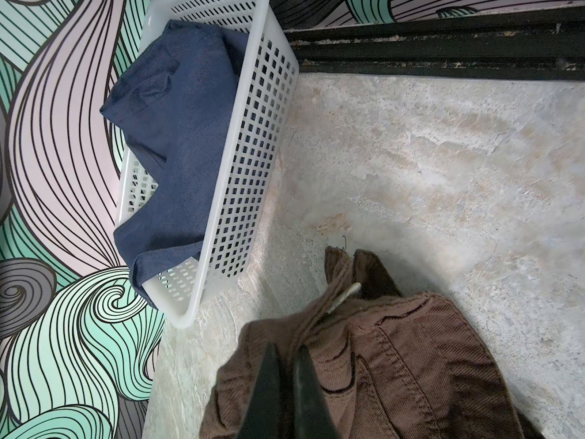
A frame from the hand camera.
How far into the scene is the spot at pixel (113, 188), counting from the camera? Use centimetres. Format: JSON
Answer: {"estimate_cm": 39.1}
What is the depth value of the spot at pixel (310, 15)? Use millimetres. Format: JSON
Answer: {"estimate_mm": 323}
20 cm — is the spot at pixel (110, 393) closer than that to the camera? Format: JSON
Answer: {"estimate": false}
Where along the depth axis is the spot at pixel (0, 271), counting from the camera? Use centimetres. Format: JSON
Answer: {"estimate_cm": 32.5}
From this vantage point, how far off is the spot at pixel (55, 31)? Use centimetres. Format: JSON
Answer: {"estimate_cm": 28.6}
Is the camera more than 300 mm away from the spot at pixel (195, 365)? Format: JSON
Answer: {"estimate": true}
